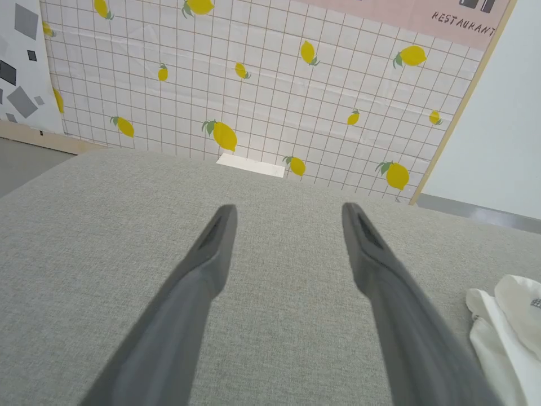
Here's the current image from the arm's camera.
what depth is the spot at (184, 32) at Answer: Roughly 76.9 cm
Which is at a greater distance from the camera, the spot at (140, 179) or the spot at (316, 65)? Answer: The spot at (316, 65)
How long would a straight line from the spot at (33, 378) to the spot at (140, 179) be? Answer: Roughly 25.0 cm
